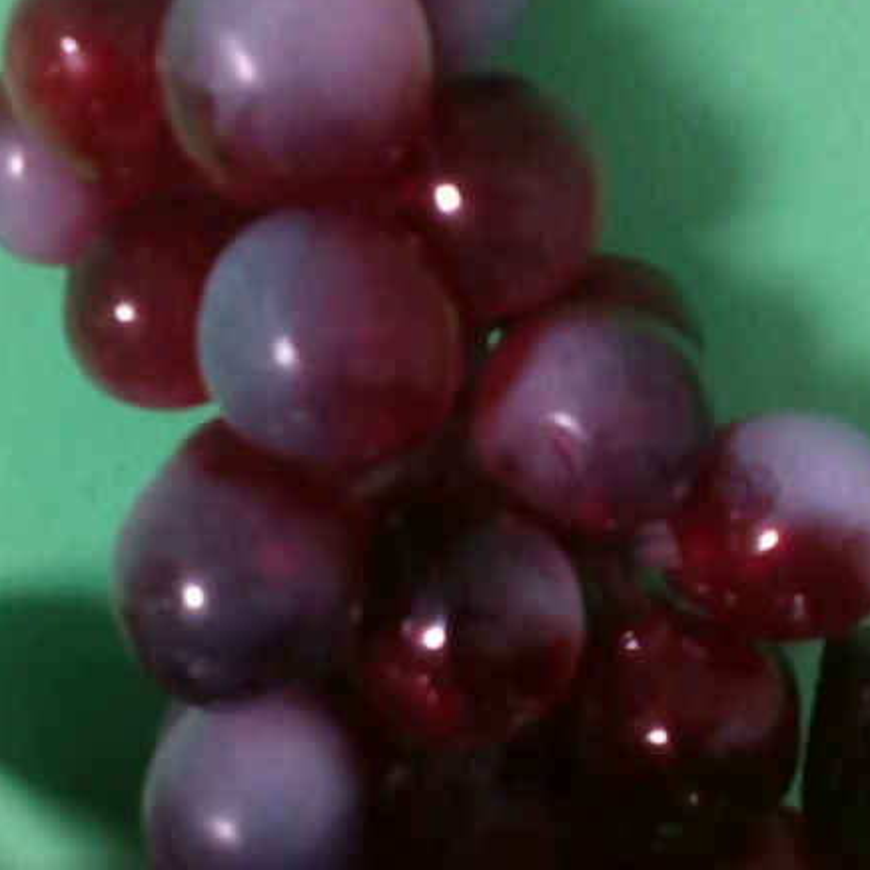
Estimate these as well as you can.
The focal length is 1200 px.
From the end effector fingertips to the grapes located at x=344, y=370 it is 2.0 inches.
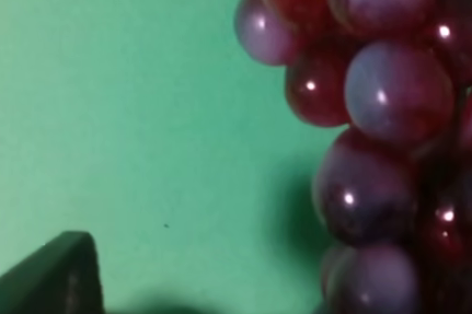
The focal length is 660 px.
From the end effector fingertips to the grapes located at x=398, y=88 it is 1.4 inches.
